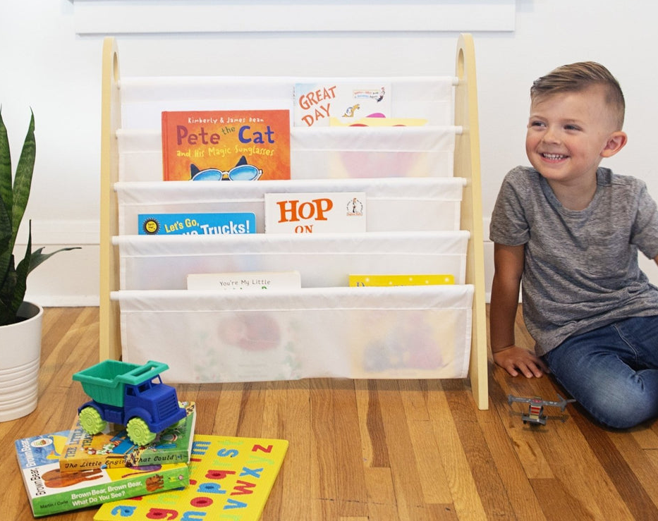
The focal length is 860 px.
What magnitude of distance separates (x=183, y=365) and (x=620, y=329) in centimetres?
79

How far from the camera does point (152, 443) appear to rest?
1.22 meters

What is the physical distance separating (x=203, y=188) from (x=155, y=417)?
0.46 metres

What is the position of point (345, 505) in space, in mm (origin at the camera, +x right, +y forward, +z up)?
(22, 1173, -334)

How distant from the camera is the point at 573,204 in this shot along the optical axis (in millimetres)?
1545

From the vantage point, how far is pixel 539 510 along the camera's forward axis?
1.15 meters

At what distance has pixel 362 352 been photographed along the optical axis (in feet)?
4.97

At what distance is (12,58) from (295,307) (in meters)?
1.01

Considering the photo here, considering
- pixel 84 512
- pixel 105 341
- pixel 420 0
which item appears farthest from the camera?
pixel 420 0

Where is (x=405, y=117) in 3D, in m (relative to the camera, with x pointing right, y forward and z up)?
(0.15, 1.64, 0.27)

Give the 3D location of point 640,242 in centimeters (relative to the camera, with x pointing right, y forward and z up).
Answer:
(56, 152, 3)

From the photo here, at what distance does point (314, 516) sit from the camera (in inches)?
45.0

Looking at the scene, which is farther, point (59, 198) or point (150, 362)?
point (59, 198)

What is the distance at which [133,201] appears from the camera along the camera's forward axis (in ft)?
5.01

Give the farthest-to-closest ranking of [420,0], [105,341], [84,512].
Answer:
[420,0] > [105,341] > [84,512]

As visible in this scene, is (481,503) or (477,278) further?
(477,278)

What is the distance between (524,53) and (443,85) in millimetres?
491

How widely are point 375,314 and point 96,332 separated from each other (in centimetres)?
72

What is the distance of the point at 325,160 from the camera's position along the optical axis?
156 cm

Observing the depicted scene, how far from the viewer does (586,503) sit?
1166 mm

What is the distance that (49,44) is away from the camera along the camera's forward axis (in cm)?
201

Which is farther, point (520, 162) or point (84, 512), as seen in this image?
point (520, 162)

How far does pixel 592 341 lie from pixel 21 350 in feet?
3.25
